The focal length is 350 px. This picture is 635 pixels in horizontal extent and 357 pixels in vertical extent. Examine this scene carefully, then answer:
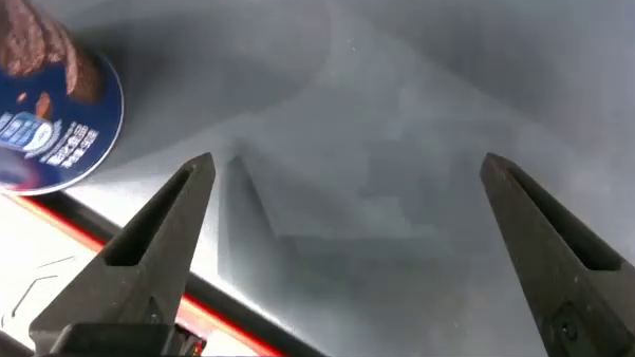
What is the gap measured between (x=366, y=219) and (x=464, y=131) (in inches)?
2.24

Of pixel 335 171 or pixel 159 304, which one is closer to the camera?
pixel 159 304

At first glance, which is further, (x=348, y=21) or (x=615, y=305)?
(x=348, y=21)

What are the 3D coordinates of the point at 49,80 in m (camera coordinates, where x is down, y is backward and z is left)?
(-0.029, -0.102, 0.079)

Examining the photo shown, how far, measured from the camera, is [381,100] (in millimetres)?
145

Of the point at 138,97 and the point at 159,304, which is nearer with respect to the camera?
the point at 159,304

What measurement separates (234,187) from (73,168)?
0.191 ft

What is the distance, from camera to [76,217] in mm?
139

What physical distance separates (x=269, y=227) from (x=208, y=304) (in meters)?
0.039

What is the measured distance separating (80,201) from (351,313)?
11.6cm

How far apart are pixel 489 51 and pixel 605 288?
0.384ft

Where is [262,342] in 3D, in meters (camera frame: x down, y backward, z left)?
(0.064, -0.133, 0.021)

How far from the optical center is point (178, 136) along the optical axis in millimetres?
139

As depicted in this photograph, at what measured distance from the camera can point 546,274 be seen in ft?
0.276

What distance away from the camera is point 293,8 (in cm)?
14.9

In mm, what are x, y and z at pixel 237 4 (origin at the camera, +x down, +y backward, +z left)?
(-75, -148, 34)

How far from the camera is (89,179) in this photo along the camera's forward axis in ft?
0.453

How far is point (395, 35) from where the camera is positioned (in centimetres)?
15.1

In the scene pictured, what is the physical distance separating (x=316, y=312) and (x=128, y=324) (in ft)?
0.267

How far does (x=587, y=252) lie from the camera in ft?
0.260

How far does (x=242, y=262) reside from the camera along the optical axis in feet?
0.440
